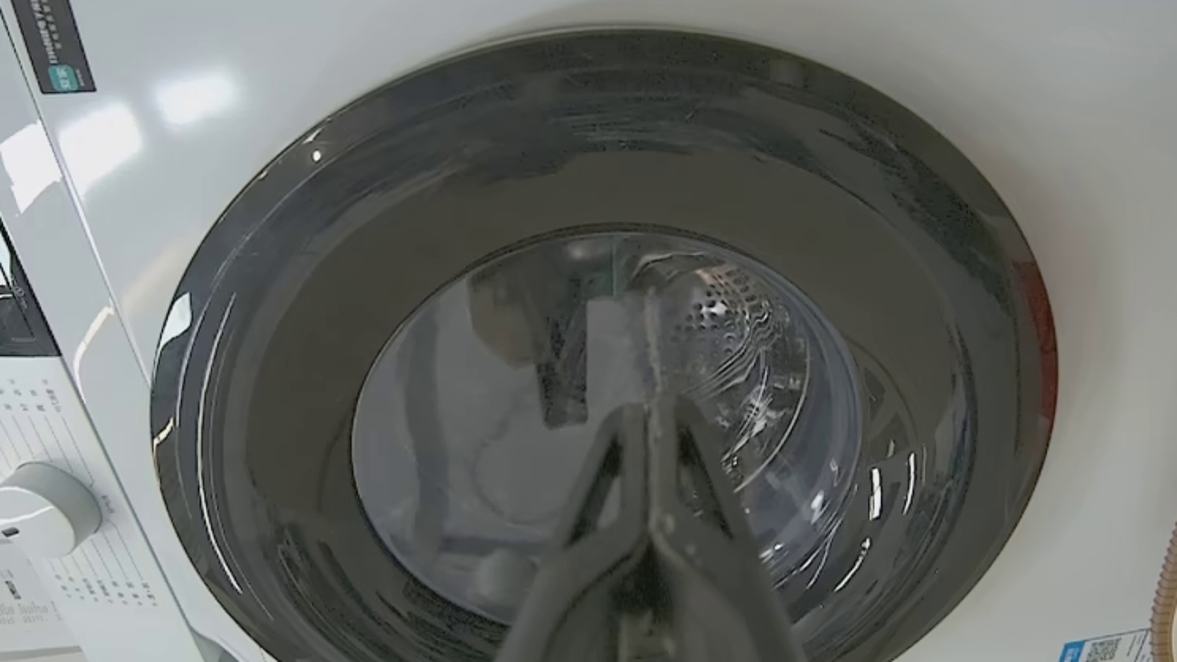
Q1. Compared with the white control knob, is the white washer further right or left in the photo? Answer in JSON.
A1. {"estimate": "right"}

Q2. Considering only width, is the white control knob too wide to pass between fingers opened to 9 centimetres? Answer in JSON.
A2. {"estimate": false}

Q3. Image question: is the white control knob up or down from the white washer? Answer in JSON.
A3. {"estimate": "down"}

